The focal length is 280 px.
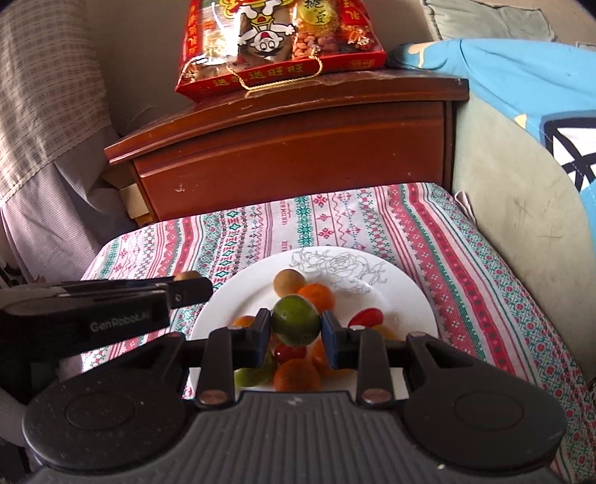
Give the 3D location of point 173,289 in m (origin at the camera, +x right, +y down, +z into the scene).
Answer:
(-0.073, 0.023, 0.155)

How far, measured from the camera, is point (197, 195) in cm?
37.0

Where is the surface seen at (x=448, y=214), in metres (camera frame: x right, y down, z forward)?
(0.190, -0.046, 0.305)

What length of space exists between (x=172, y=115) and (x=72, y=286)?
1.088 feet

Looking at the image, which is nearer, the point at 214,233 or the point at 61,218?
the point at 214,233

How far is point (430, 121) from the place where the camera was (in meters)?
0.298

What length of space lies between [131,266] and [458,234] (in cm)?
44.0

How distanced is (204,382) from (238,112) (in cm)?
29.8

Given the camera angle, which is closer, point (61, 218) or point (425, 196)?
point (425, 196)

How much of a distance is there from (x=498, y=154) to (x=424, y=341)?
269 millimetres

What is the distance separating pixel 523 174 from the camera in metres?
0.194

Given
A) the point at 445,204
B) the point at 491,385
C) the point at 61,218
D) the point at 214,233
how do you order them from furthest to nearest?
the point at 61,218 → the point at 214,233 → the point at 445,204 → the point at 491,385

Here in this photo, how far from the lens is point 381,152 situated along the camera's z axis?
0.329m

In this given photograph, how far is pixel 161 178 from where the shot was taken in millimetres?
353

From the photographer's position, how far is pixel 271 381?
0.628ft

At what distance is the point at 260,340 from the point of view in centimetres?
10.3

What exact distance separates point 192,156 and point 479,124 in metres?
0.366

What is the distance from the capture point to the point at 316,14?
349 millimetres

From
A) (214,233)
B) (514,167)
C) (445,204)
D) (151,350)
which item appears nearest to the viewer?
(151,350)

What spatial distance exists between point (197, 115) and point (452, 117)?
0.330 metres

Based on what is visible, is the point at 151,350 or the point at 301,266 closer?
the point at 151,350

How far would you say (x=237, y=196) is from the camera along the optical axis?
1.214 feet

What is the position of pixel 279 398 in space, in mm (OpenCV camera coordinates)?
(-4, 33, 57)
